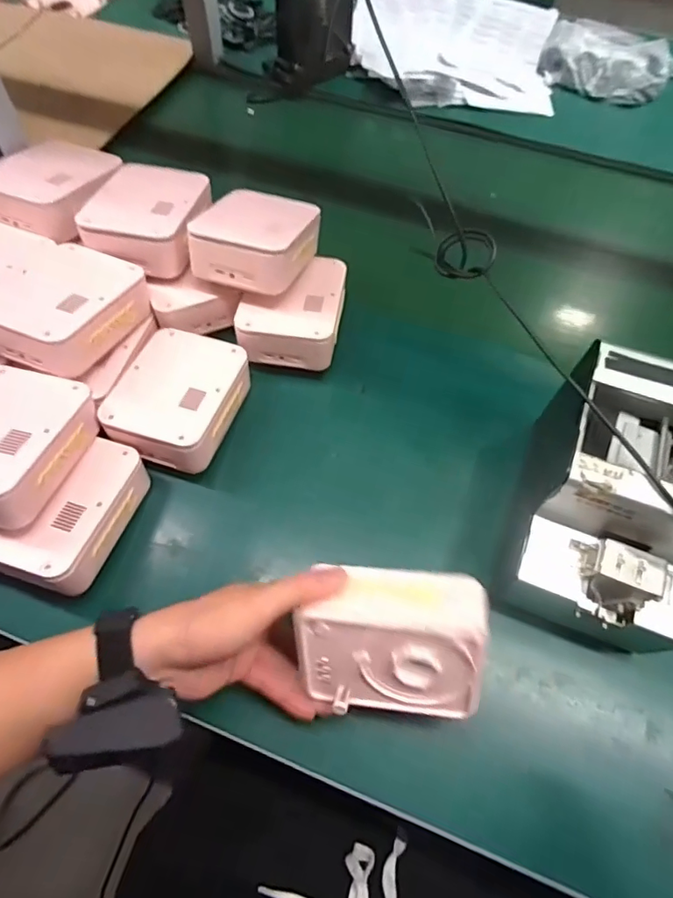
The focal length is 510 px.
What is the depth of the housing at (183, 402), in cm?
49.2
